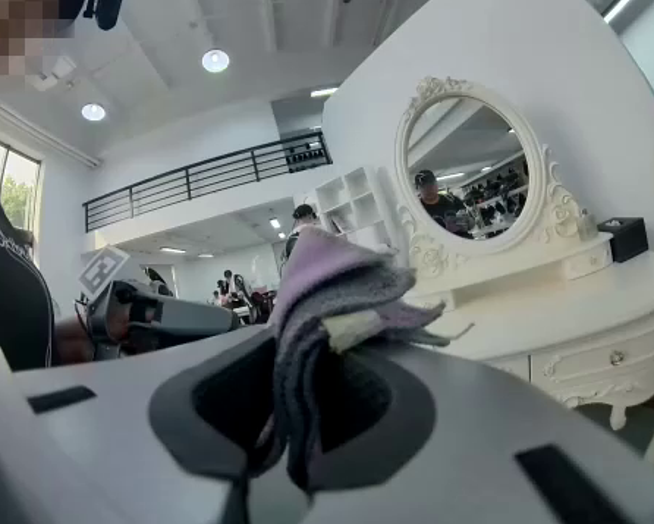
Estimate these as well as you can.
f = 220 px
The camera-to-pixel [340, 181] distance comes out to 2.47 meters.
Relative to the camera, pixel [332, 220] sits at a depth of 2.69 meters.
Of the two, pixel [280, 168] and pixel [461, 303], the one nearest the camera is pixel [461, 303].
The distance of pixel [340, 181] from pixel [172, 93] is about 4.84 meters.
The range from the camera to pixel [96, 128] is 3.11 meters.
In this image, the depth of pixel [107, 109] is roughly 2.91 meters.
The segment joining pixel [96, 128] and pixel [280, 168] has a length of 5.16 meters.
